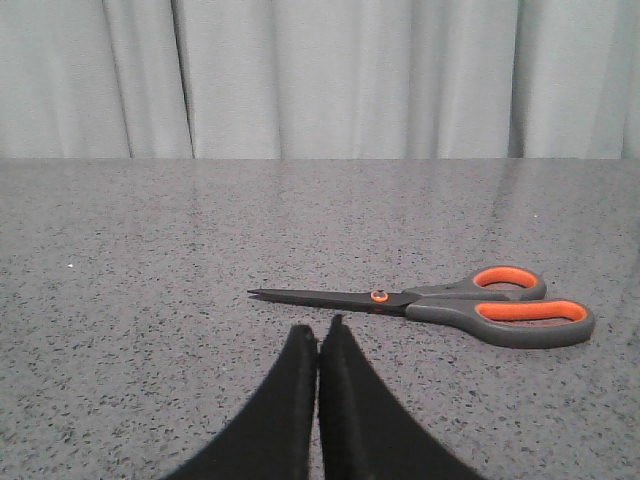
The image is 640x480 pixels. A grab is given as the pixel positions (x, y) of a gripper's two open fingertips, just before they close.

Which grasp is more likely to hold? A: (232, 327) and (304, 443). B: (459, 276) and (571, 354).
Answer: B

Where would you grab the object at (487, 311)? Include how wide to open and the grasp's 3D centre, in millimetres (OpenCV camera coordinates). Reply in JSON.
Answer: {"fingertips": [[429, 282], [438, 339]], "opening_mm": 63, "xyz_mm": [68, 53, 297]}

